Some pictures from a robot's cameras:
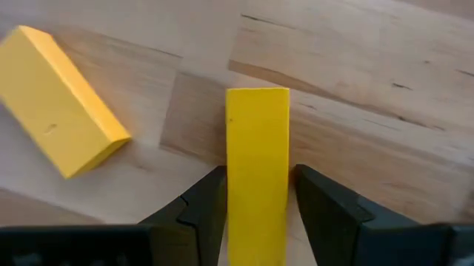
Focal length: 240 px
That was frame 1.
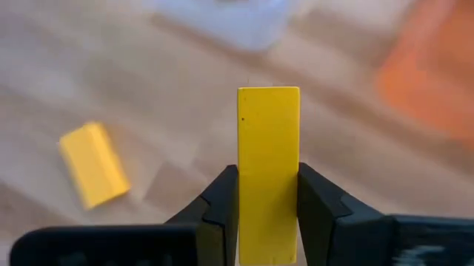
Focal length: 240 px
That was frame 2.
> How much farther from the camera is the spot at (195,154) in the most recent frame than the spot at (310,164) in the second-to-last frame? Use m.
0.089
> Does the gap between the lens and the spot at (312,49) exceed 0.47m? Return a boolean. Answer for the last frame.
False
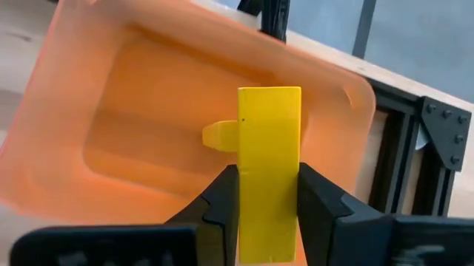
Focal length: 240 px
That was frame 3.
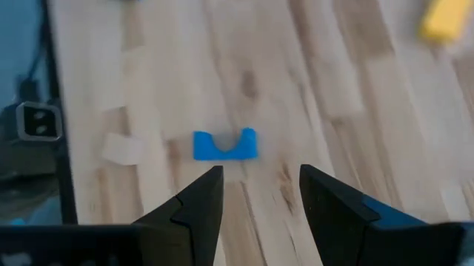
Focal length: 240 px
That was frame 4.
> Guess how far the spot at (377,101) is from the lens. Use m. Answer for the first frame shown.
0.104
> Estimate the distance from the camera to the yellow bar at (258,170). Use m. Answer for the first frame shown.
0.095
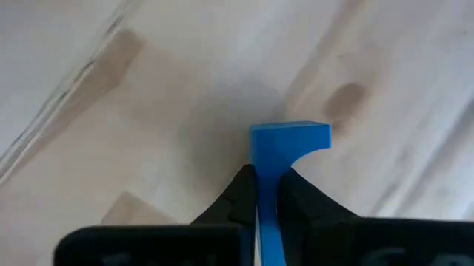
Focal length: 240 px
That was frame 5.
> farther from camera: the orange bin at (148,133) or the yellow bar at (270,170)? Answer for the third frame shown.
orange bin
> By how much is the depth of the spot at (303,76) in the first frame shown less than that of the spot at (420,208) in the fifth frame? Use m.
0.040
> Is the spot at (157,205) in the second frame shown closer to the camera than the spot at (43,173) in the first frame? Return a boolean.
False
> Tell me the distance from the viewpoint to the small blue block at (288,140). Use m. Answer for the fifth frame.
0.091
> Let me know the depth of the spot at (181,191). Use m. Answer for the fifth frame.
0.119
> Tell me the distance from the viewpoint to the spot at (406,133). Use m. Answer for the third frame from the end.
0.234
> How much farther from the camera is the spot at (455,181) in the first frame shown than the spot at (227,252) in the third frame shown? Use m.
0.035
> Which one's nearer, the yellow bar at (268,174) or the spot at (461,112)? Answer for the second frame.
yellow bar at (268,174)
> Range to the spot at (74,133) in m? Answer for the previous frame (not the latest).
0.313
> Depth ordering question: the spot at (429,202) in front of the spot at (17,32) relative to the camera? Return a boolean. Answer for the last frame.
False
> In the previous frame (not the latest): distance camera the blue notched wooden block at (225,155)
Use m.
0.260
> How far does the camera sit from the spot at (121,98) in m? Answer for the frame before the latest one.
0.304
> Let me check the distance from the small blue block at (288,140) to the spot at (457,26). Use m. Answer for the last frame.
0.138
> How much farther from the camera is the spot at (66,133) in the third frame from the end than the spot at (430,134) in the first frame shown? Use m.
0.062
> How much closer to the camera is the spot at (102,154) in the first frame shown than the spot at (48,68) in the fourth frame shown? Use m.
0.226
